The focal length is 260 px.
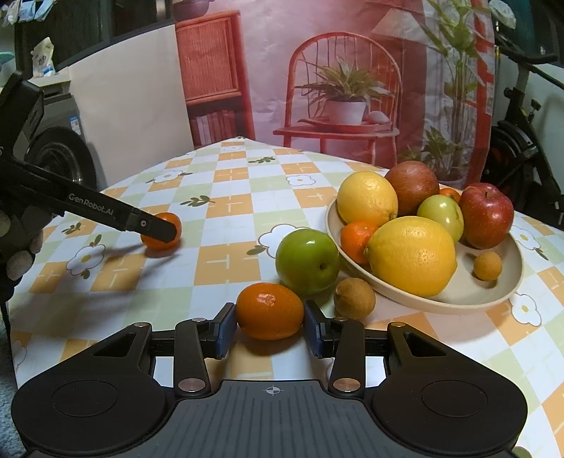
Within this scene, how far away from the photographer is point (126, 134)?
3.395ft

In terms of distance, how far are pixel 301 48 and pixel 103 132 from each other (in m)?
0.980

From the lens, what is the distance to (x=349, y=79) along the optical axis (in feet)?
2.335

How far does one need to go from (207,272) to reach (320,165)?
0.931 feet

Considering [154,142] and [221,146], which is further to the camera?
[154,142]

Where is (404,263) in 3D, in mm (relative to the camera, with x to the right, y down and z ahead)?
(82, 11, 146)

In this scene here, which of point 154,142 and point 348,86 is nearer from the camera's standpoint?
point 348,86

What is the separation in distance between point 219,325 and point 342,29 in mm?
915

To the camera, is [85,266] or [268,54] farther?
[268,54]

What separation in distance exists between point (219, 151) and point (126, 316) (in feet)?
1.449

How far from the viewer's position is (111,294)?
0.658 ft

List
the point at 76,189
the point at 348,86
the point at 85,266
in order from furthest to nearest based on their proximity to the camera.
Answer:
1. the point at 348,86
2. the point at 85,266
3. the point at 76,189

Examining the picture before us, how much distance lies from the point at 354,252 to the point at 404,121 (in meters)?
0.873

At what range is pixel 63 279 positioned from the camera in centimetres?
22.1

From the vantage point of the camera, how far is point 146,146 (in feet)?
3.563

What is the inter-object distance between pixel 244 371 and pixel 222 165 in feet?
1.256

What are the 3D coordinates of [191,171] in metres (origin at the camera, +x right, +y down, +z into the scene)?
(-0.141, -0.134, 0.442)

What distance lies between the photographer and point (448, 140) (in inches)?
32.41

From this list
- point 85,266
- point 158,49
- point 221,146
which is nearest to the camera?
point 85,266

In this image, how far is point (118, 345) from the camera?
0.074 m

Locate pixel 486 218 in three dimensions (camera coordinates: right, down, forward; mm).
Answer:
(187, -24, 170)

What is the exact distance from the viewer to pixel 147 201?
0.353 m

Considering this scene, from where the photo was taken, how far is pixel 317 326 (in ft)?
0.339
